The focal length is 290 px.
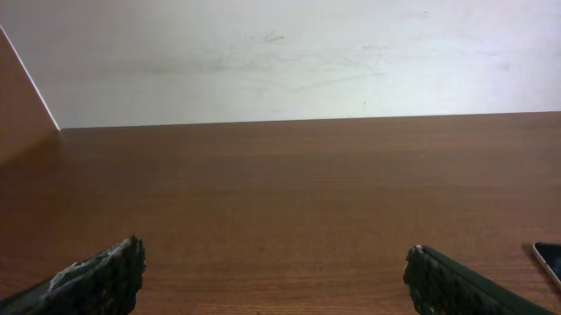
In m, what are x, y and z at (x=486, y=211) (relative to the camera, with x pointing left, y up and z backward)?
(-0.254, -0.066, -0.349)

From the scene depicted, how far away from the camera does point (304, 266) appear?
0.967ft

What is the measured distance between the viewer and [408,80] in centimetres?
56.9

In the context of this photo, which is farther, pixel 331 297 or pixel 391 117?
pixel 391 117

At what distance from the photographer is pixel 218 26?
1.747ft

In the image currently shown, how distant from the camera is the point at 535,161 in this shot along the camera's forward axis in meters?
0.437

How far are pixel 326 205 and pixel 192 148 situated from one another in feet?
0.952

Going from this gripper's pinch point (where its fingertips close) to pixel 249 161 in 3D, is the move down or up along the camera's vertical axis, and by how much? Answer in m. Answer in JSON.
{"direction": "up", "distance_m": 0.028}

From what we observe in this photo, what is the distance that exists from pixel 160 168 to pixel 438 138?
1.621ft

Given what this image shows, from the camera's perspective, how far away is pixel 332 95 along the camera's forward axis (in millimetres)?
591

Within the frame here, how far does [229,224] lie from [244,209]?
1.27 inches

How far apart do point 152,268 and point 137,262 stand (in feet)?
0.804

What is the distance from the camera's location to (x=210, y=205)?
1.281ft

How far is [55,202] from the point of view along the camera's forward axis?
414 mm

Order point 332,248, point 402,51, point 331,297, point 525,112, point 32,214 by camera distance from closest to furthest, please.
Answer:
point 331,297
point 332,248
point 32,214
point 402,51
point 525,112

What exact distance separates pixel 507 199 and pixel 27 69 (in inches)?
34.79

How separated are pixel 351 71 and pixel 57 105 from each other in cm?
64.1

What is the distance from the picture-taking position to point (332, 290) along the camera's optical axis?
0.269 meters

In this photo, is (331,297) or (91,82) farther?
(91,82)

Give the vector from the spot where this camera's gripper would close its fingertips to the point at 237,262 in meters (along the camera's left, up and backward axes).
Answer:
(0.046, -0.079, -0.209)

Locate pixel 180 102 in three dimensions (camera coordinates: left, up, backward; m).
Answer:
(0.217, 0.119, -0.612)

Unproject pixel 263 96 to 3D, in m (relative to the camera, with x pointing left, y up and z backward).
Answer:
(0.037, 0.128, -0.598)

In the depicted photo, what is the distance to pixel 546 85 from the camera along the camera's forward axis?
22.13 inches

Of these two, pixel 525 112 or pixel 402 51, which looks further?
pixel 525 112

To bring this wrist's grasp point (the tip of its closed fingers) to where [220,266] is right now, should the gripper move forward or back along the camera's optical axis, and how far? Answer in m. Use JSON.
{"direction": "forward", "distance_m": 0.205}

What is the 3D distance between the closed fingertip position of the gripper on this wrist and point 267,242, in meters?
0.240

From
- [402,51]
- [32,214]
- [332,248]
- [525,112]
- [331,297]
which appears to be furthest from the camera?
[525,112]
